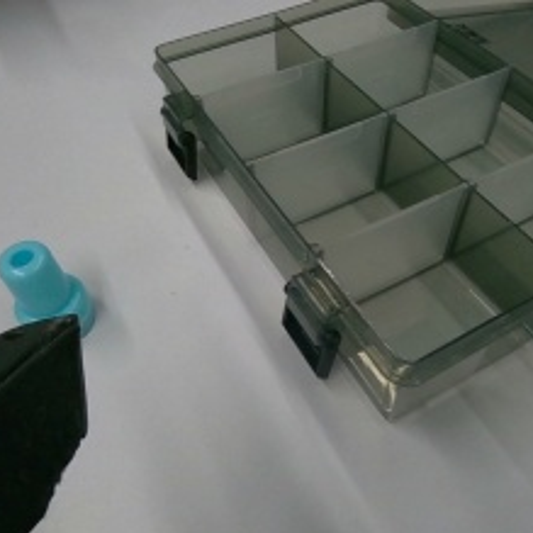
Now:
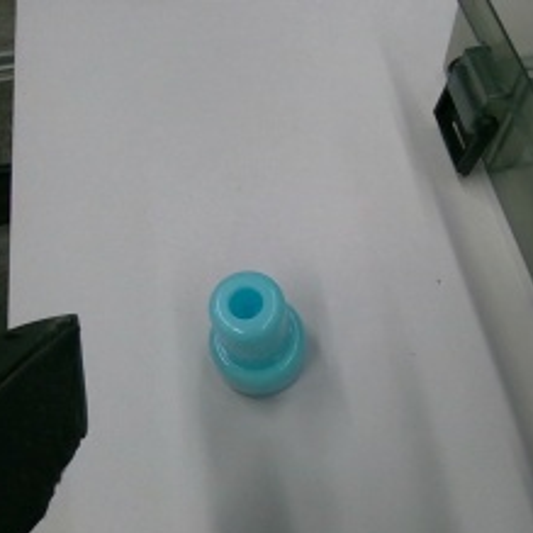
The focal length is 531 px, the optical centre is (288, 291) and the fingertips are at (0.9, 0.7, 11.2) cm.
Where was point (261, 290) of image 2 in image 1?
[33, 249]
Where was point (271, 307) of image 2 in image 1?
[39, 256]
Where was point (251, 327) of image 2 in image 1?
[27, 270]
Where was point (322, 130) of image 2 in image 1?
[93, 177]
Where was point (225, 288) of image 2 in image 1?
[7, 254]
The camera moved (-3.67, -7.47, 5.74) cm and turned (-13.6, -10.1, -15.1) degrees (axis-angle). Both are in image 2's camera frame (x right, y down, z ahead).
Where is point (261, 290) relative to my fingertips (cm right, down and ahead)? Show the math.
Same point in image 1: (33, 249)
Lens distortion: small
Without the rotation = (33, 249) rotated by (13.6, 10.1, 15.1) degrees = (164, 71)
Parallax in y = 71 − 290 = -219 px
Pixels from centre = 71 − 291 = -220 px
Depth = (focal length × move down − pixels from centre × move ahead) / parallax = (531 × (-7.47) − (-220) × 5.74) / (-219) = (-3966.57 − (-1262.8)) / (-219) = -2703.77 / (-219) = 12.3 cm
Right of the camera = (x − centre x) × depth / focal length = (261 − 288) × 12.3 / 531 = -0.6 cm
Down from the camera = (y − centre y) × depth / focal length = (290 − 291) × 12.3 / 531 = 0.0 cm
Offset = (right, down, depth) − fingertips = (-0.6, 0.0, 12.3) − (0.9, 0.7, 11.2) = (-1.5, -0.7, 1.1) cm
Is that point where the fingertips would close? maybe
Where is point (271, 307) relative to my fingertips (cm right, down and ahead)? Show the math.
Same point in image 1: (39, 256)
Lens distortion: small
Without the rotation = (39, 256) rotated by (13.6, 10.1, 15.1) degrees = (168, 80)
Parallax in y = 80 − 307 = -227 px
Pixels from centre = 80 − 291 = -211 px
Depth = (focal length × move down − pixels from centre × move ahead) / parallax = (531 × (-7.47) − (-211) × 5.74) / (-227) = (-3966.57 − (-1211.14)) / (-227) = -2755.43 / (-227) = 12.1 cm
Right of the camera = (x − centre x) × depth / focal length = (271 − 288) × 12.1 / 531 = -0.4 cm
Down from the camera = (y − centre y) × depth / focal length = (307 − 291) × 12.1 / 531 = 0.4 cm
Offset = (right, down, depth) − fingertips = (-0.4, 0.4, 12.1) − (0.9, 0.7, 11.2) = (-1.3, -0.3, 0.9) cm
Is that point where the fingertips would close? maybe
